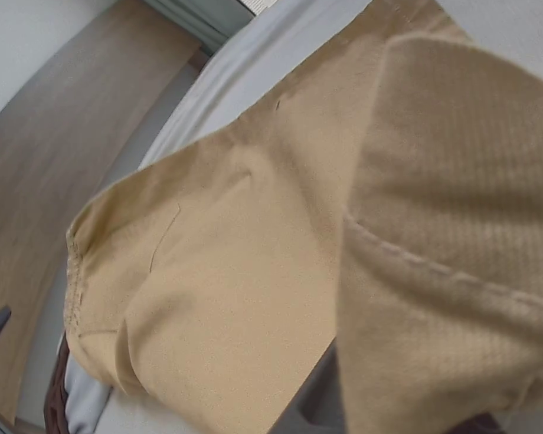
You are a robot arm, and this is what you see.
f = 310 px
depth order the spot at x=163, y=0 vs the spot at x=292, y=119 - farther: the spot at x=163, y=0
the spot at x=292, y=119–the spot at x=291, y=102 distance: 2.1 cm
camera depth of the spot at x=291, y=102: 22.6 cm
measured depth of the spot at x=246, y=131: 26.7 cm
